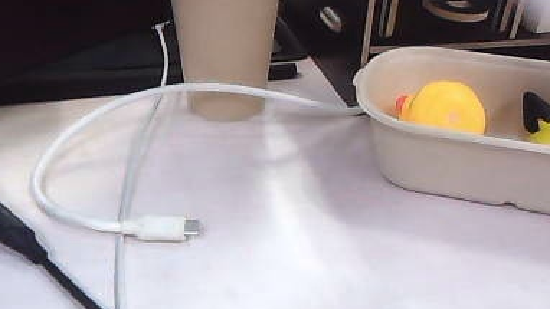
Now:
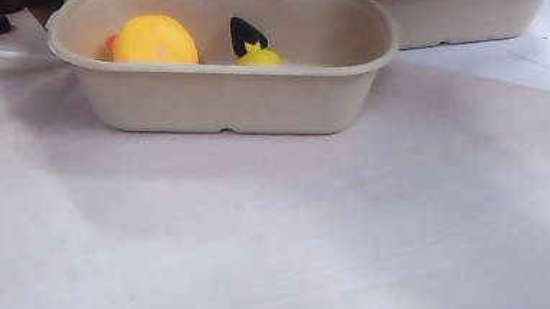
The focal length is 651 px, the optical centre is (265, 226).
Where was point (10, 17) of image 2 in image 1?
[297, 65]
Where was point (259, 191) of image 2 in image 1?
[545, 275]
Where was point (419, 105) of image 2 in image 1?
out of view
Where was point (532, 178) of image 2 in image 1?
out of view
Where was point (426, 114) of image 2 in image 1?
out of view
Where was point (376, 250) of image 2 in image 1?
out of view
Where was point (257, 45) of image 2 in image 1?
out of view
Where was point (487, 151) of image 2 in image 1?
out of view
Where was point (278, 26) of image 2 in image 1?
out of view
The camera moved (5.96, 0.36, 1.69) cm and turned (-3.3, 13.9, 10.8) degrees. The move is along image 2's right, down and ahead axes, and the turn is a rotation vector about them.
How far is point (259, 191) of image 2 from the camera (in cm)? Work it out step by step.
Same point in image 1: (545, 275)
Lens distortion: small
Corrected for the turn = (545, 275) rotated by (3.3, -13.9, -10.8) degrees = (374, 200)
Disparity in x = 374 - 259 = 115 px
Pixels from centre = 374 - 265 = 109 px
Depth = (focal length · move right - pixels from centre · move ahead) / disparity = (651 · 5.96 - 109 · 1.69) / 115 = (3879.96 - 184.21) / 115 = 3695.75 / 115 = 32.1 cm
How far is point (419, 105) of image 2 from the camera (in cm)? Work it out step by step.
Same point in image 1: out of view, so can't triangulate
Estimated depth ≈ 39.6 cm
